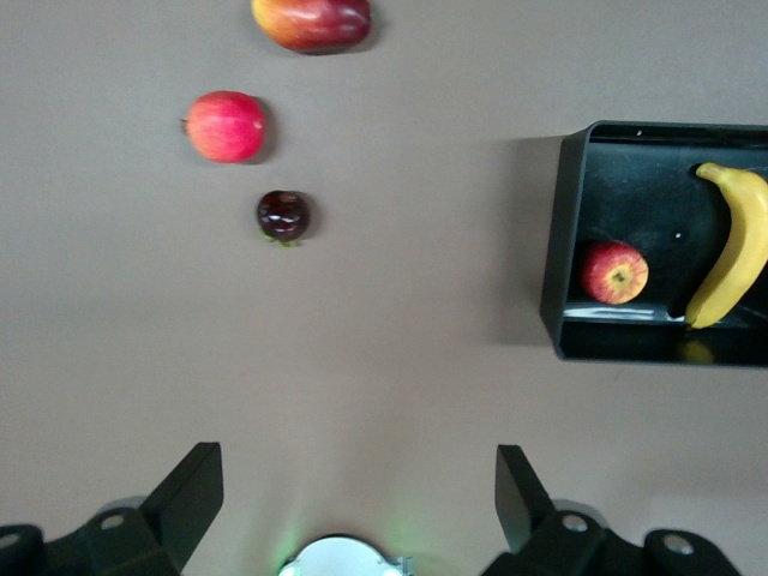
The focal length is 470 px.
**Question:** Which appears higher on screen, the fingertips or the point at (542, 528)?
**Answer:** the fingertips

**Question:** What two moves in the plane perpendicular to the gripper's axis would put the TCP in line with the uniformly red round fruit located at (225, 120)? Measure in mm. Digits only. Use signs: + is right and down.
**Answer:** -155, -210

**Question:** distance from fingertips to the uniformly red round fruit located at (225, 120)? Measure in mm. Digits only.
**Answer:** 416

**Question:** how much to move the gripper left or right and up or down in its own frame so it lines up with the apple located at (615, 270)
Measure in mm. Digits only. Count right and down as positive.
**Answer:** 254, -57

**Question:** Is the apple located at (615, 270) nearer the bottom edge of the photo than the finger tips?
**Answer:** no

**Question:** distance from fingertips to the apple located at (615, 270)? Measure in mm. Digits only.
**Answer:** 430

